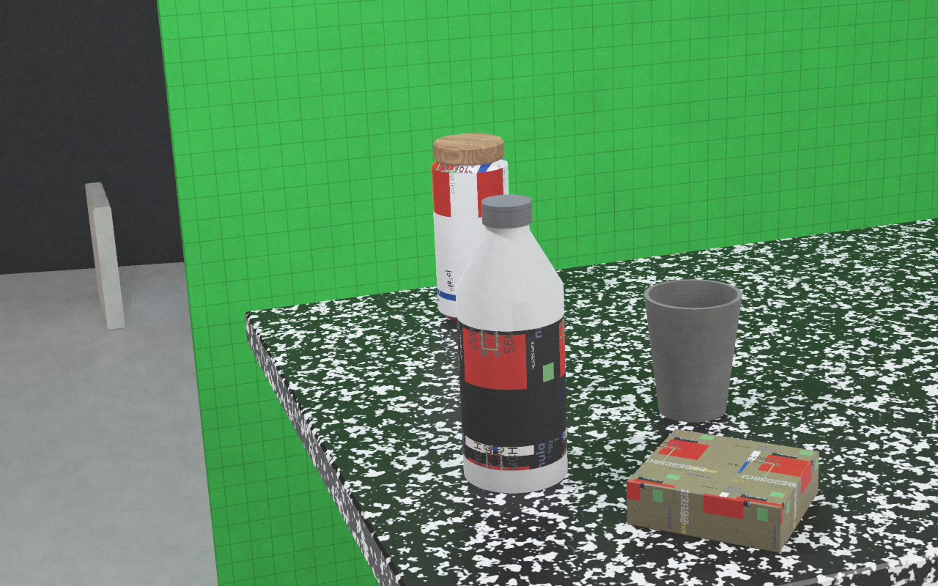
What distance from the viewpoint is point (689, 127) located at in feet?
5.599

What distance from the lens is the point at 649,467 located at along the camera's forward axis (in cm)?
85.1

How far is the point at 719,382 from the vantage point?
0.976 meters

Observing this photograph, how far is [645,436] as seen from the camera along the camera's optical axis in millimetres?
963

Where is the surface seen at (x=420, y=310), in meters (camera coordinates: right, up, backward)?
(-0.041, -0.015, -1.231)

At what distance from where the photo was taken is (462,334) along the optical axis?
0.879 meters

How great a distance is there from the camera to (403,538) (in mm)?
840

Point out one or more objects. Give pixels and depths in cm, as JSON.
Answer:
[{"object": "box", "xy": [724, 489], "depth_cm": 81.9}, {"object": "cup", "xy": [692, 346], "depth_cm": 95.9}]

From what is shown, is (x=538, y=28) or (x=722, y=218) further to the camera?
(x=722, y=218)

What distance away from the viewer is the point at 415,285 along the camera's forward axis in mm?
1656

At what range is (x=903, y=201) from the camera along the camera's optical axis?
1827 mm

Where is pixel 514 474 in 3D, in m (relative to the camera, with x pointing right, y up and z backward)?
(0.027, -0.110, -0.886)

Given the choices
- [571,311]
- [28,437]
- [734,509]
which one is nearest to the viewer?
[734,509]

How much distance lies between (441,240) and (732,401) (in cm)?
28.9

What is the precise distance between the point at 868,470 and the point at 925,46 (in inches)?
39.86

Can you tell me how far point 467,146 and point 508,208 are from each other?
304 millimetres

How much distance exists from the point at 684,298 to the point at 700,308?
61mm

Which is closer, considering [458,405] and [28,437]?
[458,405]
